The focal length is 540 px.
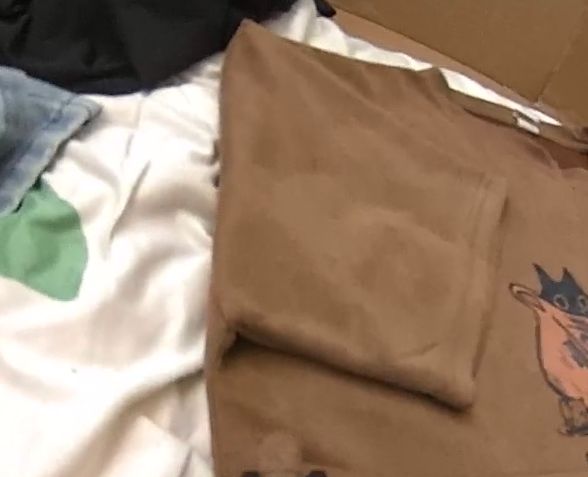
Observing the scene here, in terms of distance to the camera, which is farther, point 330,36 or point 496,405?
point 330,36

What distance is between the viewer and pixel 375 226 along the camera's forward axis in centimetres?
27.4

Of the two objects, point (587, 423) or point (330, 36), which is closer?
point (587, 423)

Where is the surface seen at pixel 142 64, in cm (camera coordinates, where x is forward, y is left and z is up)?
(28.7, 8.4, 10.3)

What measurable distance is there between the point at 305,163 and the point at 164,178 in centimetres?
8.4

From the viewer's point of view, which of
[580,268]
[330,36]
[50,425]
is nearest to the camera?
[50,425]

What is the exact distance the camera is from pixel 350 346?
0.21m

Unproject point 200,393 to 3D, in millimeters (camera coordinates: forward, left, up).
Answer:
(188, 35, -57)

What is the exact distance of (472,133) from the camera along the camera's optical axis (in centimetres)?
42.3

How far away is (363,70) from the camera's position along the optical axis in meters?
0.41

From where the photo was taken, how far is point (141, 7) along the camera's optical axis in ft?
0.96

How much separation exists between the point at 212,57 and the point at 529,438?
0.948ft

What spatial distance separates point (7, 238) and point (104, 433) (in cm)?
9.0

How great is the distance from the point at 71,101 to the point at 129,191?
0.237 ft

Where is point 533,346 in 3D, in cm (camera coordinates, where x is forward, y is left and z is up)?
(26.4, -13.1, -5.3)

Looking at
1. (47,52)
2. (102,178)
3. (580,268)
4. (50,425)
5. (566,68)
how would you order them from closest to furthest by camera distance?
(50,425) → (102,178) → (47,52) → (580,268) → (566,68)

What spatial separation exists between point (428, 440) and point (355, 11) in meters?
0.60

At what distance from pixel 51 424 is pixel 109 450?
0.83 inches

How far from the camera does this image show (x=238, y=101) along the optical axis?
0.973ft

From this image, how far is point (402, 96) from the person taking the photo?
0.42 m

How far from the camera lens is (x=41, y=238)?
194 mm

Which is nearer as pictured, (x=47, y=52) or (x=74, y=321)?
(x=74, y=321)

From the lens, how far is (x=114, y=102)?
27.0cm
